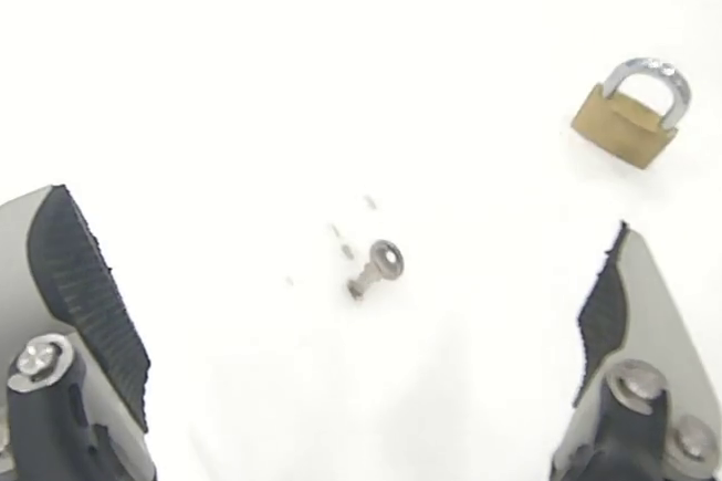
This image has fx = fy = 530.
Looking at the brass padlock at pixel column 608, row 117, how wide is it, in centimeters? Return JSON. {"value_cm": 4.1}
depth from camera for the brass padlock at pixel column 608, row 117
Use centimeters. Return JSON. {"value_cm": 26.0}
